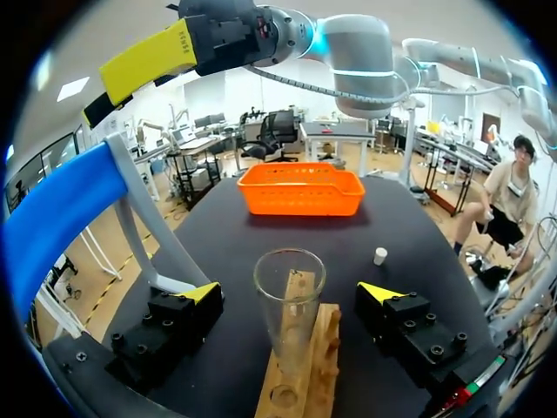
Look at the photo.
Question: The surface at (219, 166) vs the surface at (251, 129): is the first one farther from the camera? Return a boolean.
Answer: False

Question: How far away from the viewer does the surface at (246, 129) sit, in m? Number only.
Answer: 3.43

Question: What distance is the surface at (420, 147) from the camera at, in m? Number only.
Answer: 3.67

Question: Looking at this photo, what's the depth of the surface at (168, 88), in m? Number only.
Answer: 3.74

